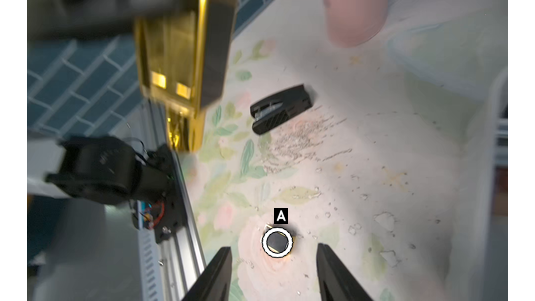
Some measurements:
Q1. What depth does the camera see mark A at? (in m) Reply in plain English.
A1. The camera is separated from mark A by 0.213 metres.

